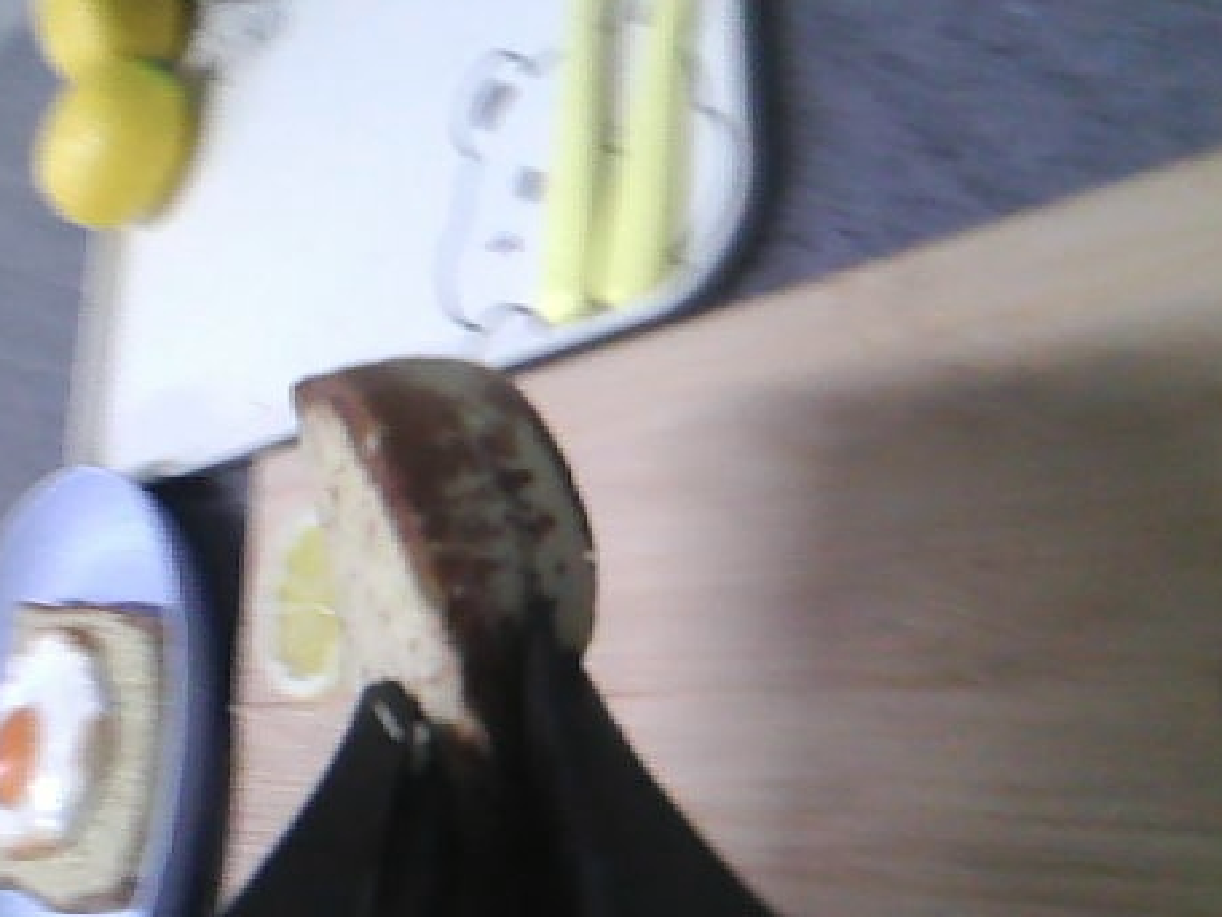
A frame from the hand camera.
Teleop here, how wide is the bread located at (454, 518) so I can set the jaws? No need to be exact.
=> 23 millimeters
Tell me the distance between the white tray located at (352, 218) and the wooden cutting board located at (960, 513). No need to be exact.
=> 274 millimeters
